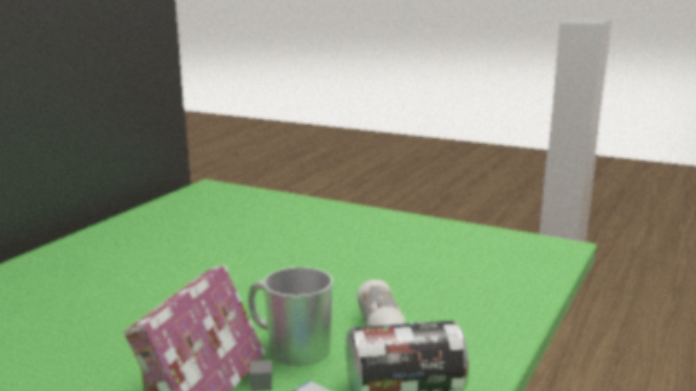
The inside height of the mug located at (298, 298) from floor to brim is 8 centimetres.
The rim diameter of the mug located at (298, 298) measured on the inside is 7 centimetres.
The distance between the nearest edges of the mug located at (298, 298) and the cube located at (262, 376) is 3 centimetres.
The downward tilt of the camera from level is 18°.
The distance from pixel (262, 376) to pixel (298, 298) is 9 centimetres.
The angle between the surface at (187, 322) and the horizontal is 66°.
